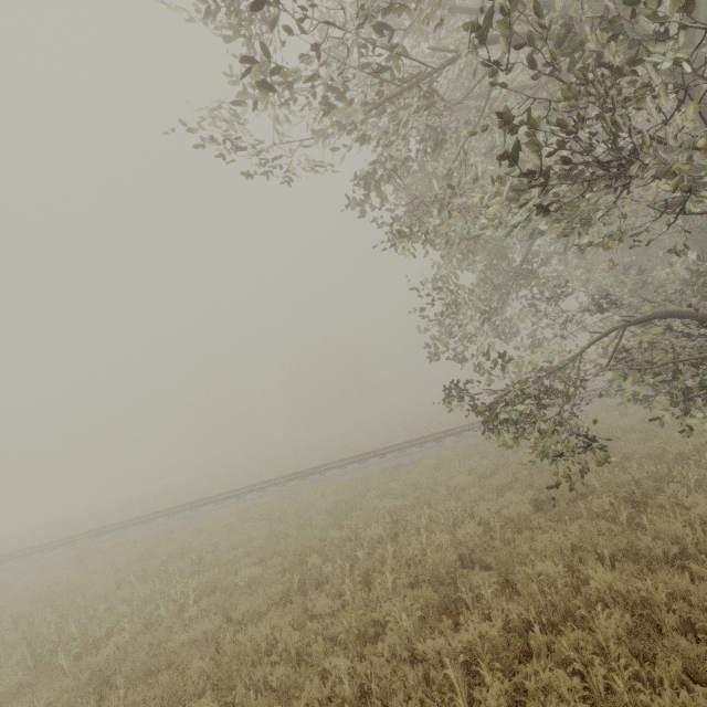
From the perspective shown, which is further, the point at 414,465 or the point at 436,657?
the point at 414,465

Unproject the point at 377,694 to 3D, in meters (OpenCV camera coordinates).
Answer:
(0.32, 4.55, 4.72)

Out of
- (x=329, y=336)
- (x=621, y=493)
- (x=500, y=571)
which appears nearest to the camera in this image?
(x=500, y=571)

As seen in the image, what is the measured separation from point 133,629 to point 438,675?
698 centimetres

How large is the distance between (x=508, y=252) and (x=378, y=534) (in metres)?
9.58

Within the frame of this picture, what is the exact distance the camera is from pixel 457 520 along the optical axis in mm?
9148

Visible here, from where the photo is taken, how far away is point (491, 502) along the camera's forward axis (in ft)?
32.2

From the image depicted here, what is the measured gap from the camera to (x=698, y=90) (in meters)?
5.74

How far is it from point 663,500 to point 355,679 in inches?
280

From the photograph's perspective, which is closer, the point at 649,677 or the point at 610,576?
the point at 649,677

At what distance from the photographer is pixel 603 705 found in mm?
3678

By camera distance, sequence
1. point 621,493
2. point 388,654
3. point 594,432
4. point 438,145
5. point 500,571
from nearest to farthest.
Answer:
point 388,654, point 500,571, point 438,145, point 621,493, point 594,432

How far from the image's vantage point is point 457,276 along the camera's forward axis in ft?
35.4

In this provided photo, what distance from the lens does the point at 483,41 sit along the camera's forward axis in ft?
11.1

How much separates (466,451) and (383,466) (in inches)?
161

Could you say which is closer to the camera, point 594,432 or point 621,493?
point 621,493

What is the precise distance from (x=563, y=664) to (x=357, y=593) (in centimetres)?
347

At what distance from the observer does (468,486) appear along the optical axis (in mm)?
11711

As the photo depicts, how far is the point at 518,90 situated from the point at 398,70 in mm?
4757

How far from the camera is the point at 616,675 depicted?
370 centimetres
